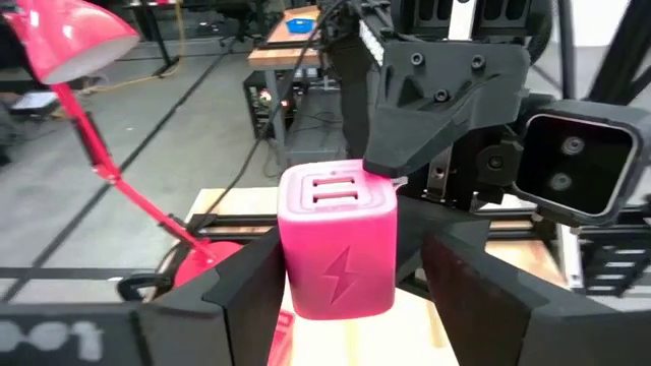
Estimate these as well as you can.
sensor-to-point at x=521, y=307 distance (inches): 2.3
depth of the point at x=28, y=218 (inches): 86.9
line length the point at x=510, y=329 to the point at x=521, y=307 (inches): 0.3
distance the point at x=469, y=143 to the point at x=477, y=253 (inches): 3.7
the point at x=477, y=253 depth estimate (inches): 3.3
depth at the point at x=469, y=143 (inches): 6.4
